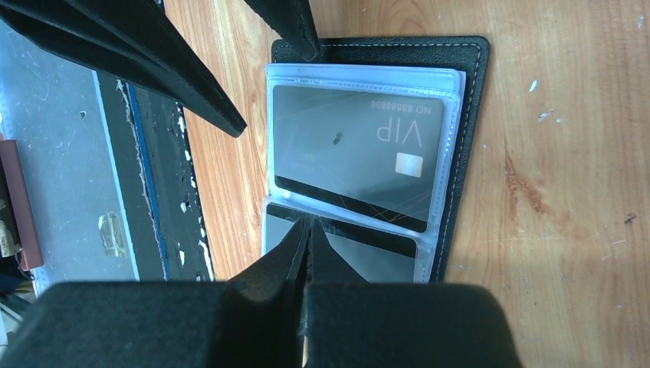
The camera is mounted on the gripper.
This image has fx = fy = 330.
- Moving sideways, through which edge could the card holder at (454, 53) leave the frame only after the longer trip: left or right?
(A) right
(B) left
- B
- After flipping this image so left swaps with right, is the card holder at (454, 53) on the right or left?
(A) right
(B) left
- B
